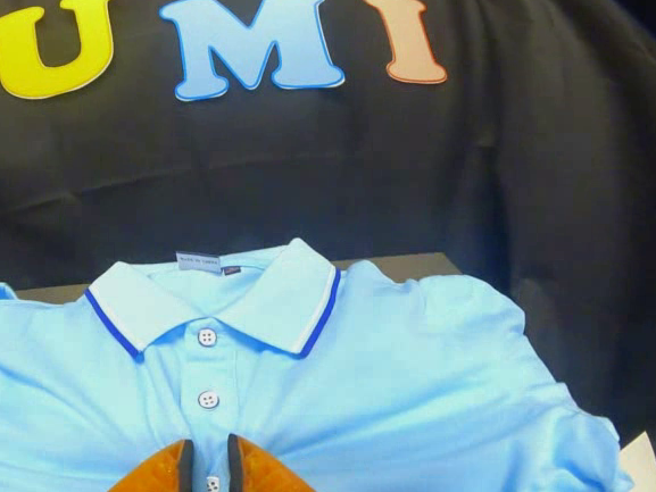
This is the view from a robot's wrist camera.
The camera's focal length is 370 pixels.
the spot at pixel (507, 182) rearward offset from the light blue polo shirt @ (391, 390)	75.7 cm
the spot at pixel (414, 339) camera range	20.6 cm
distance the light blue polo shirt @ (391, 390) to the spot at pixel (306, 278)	9.7 cm
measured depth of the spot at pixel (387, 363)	18.9 cm
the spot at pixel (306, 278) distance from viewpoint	23.4 cm
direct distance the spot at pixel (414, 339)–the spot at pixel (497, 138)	93.2 cm
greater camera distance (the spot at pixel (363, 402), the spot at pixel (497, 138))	The spot at pixel (497, 138)
